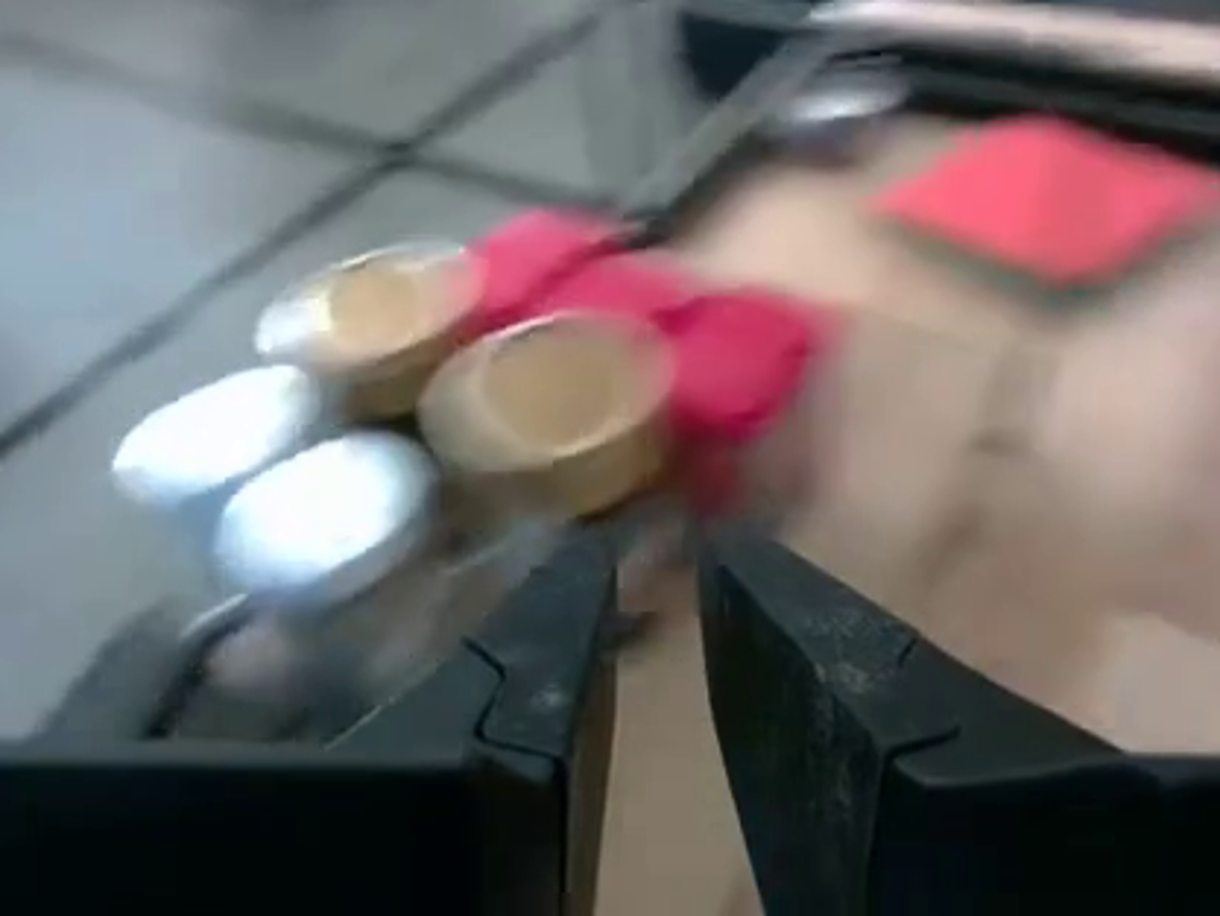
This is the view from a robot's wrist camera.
| gripper opening for the tan-lidded jar located at (x=542, y=402) | 6.5 cm |
